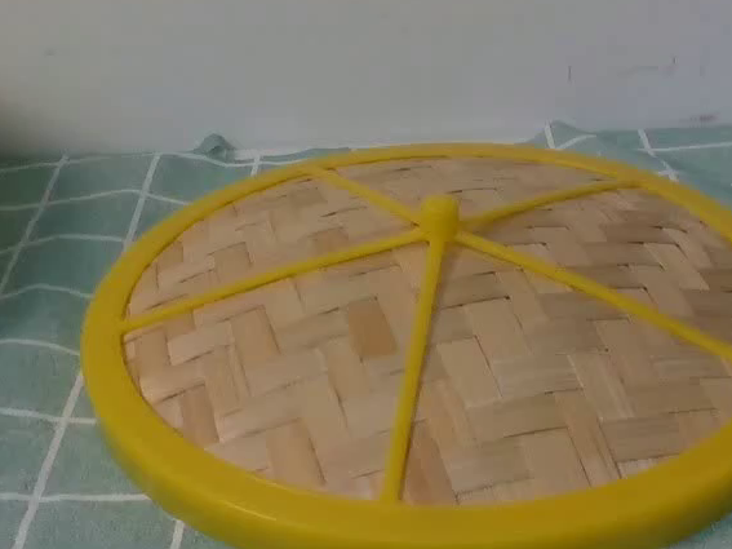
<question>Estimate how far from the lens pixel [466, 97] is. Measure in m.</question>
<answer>About 0.539 m.</answer>
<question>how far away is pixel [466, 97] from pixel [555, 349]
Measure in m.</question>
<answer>About 0.208 m.</answer>
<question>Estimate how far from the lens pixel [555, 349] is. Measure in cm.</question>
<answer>About 35.8 cm.</answer>
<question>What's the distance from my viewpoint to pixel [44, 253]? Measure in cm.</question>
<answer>About 47.3 cm.</answer>
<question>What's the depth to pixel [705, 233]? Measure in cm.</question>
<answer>About 41.3 cm.</answer>
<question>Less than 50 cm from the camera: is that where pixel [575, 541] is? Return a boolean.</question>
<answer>True</answer>
